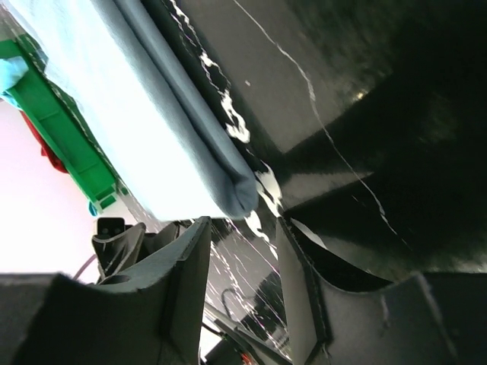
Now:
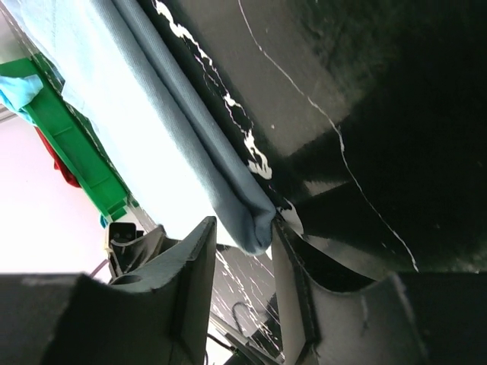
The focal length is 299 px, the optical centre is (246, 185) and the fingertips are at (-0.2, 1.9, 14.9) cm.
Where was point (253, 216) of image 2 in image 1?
[234, 182]
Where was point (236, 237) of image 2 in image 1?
[220, 204]
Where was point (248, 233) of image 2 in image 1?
[230, 198]
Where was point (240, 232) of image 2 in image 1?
[223, 198]
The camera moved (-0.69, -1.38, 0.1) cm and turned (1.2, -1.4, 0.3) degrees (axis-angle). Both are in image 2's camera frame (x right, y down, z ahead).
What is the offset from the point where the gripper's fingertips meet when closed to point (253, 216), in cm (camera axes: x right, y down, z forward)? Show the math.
Same point in image 1: (234, 182)
Lens distortion: small
Without the rotation = (234, 182) rotated by (-1.2, 1.4, -0.3) degrees = (241, 188)
Shift in y = 188 - 216 = -28 px
Pixels from centre = 188 - 185 = 3 px
Depth = (focal length * move down - pixels from centre * move ahead) / shift = (299 * (-1.38) - 3 * 0.1) / (-28) = (-412.62 - 0.3) / (-28) = -412.92 / (-28) = 14.7 cm
Right of the camera = (x - centre x) * depth / focal length = (253 - 246) * 14.7 / 299 = 0.3 cm
Down from the camera = (y - centre y) * depth / focal length = (216 - 185) * 14.7 / 299 = 1.5 cm
From the fingertips = (right, down, depth) - fingertips = (0.3, 1.5, 14.7) - (-0.2, 1.9, 14.9) = (0.5, -0.4, -0.2) cm
Would the fingertips close on that exact spot? yes
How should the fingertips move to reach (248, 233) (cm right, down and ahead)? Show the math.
Same point in image 1: (230, 198)
Lens distortion: small
Without the rotation = (230, 198) rotated by (-1.2, 1.4, -0.3) degrees = (237, 204)
Shift in y = 204 - 233 = -29 px
Pixels from centre = 204 - 185 = 19 px
Depth = (focal length * move down - pixels from centre * move ahead) / shift = (299 * (-1.38) - 19 * 0.1) / (-29) = (-412.62 - 1.9) / (-29) = -414.52 / (-29) = 14.3 cm
Right of the camera = (x - centre x) * depth / focal length = (248 - 246) * 14.3 / 299 = 0.1 cm
Down from the camera = (y - centre y) * depth / focal length = (233 - 185) * 14.3 / 299 = 2.3 cm
From the fingertips = (right, down, depth) - fingertips = (0.1, 2.3, 14.3) - (-0.2, 1.9, 14.9) = (0.3, 0.4, -0.6) cm
Would the fingertips close on that exact spot? yes
